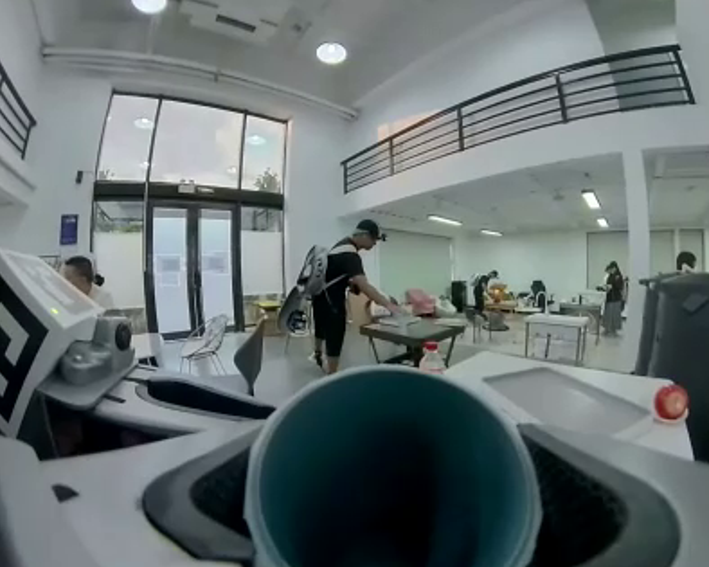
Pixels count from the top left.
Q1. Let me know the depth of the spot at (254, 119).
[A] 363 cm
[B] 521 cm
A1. B

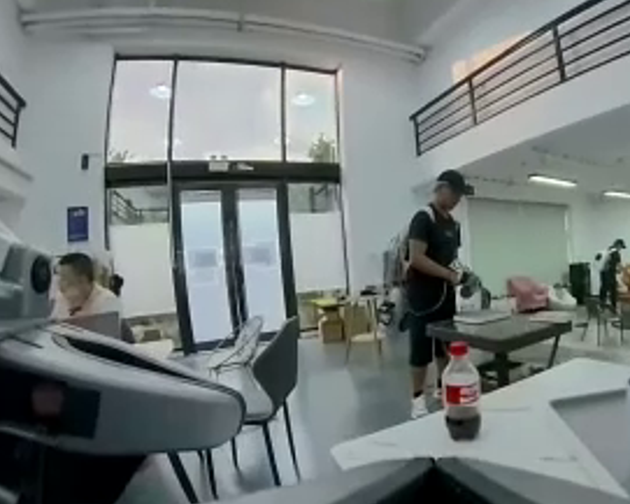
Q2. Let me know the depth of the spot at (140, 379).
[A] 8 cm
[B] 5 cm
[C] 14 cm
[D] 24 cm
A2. C

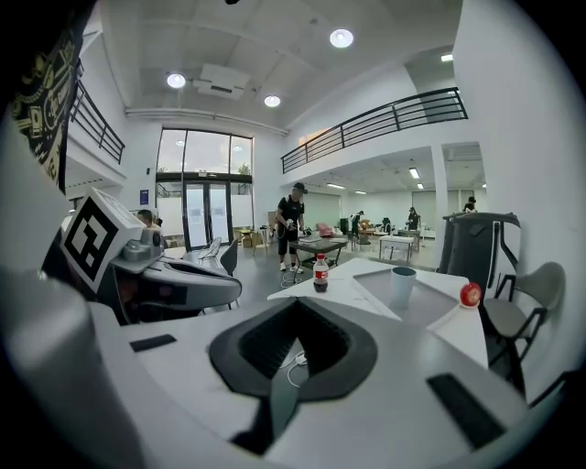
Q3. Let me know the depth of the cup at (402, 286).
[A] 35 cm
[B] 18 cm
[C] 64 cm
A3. A

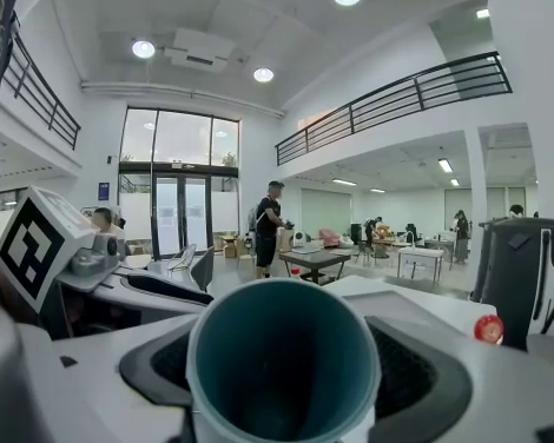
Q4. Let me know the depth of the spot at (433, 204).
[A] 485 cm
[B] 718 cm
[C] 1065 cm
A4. A

